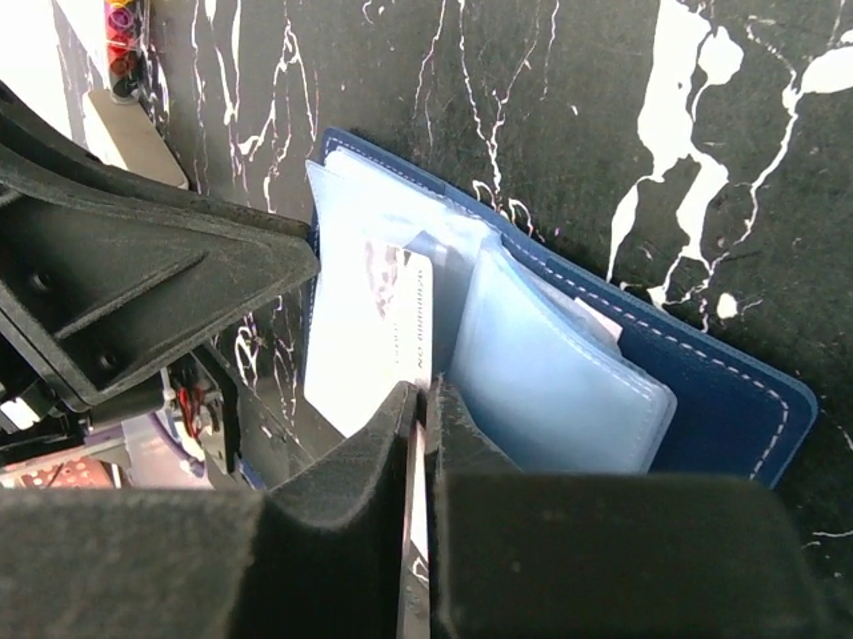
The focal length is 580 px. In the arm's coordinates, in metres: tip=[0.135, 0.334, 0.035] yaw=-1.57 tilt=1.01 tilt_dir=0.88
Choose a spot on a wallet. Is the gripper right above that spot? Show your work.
Wallet: pixel (607, 392)
Spot straight below the gripper: (483, 373)
Error right in the picture ≈ 0.053 m
Error up in the picture ≈ 0.018 m (as if seen from straight overhead; perspective puts the point's pixel below the landing spot)
Picture right, in the arm's axes = (cos(yaw), sin(yaw)) = (cos(-1.57), sin(-1.57)) = (0.001, -1.000)
Picture up, in the arm's axes = (-sin(yaw), cos(yaw)) = (1.000, 0.001)
Move = error right × picture right + error up × picture up = 0.053 × (0.001, -1.000) + 0.018 × (1.000, 0.001) = (0.018, -0.053) m
New position = tip + move = (0.135, 0.334) + (0.018, -0.053) = (0.153, 0.281) m
Distance to move = √(0.018² + (-0.053)²) = 0.056 m
Lined up (within 0.02 m)? 0.056 ≥ 0.02, so no
